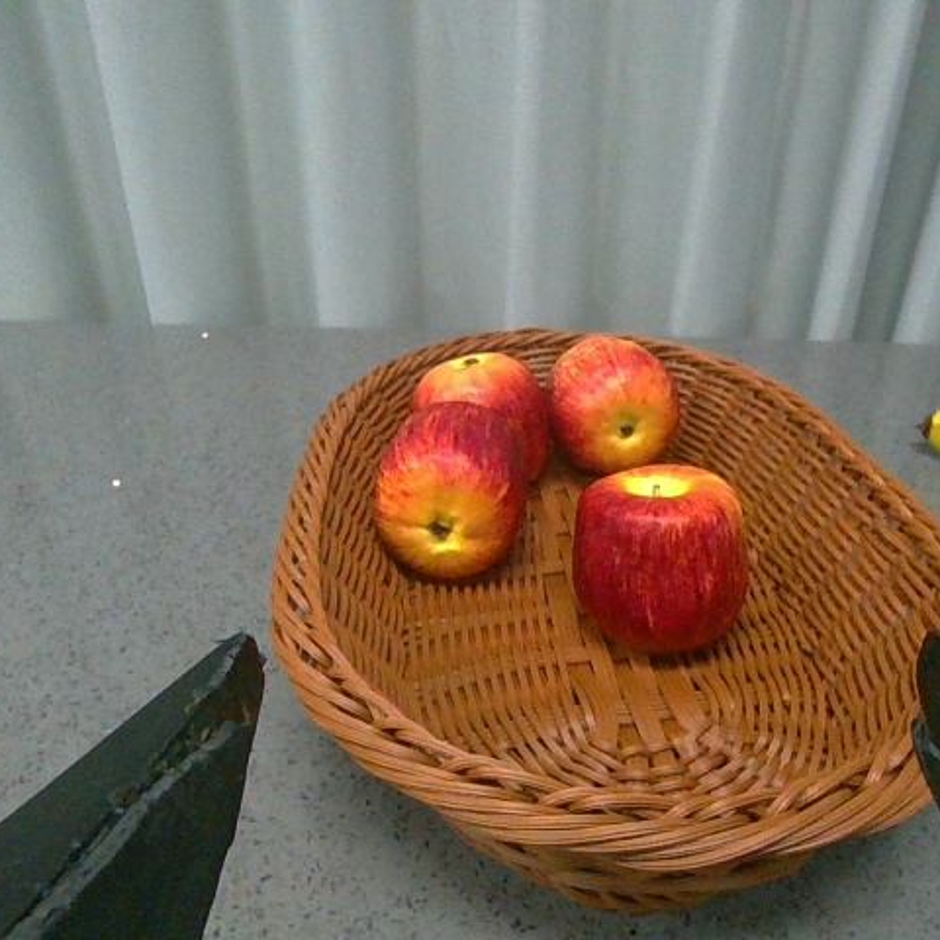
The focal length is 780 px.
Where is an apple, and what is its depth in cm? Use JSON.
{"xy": [660, 568], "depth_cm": 26.8}
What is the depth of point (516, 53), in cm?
56.4
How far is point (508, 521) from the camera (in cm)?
32.1
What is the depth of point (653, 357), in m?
0.393
